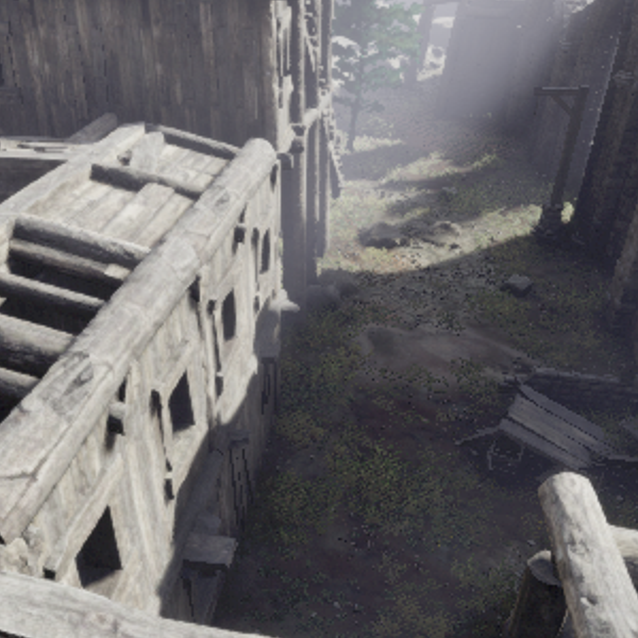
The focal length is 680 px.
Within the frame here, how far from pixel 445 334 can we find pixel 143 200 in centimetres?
1099

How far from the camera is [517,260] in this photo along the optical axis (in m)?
22.6

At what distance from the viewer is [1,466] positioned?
417 cm

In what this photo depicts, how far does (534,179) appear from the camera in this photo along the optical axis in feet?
97.4

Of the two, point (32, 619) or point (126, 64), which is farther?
point (126, 64)

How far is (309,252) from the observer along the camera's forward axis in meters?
19.1

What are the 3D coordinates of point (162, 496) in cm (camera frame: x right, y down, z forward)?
(-171, 194, 707)

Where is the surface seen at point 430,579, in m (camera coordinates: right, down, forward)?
(1.72, 4.13, 10.48)

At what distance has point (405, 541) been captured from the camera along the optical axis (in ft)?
37.5

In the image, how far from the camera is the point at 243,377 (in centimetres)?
1049

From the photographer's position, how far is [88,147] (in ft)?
34.2

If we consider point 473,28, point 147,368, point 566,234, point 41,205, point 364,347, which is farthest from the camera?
point 473,28

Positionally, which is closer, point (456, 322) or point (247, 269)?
point (247, 269)

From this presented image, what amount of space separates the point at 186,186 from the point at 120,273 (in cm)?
247

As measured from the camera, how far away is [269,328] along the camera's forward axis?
12022mm

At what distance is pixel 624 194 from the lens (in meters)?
21.4

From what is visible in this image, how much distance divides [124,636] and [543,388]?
13.5 meters

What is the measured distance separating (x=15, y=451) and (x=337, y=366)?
458 inches

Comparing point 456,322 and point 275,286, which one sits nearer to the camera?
point 275,286

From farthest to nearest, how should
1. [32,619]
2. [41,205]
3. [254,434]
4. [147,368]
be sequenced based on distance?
[254,434]
[41,205]
[147,368]
[32,619]

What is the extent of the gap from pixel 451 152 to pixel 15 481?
30.6m

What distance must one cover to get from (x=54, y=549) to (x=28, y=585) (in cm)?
91

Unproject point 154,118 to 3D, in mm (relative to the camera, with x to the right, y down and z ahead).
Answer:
(-3283, -3841, 13583)
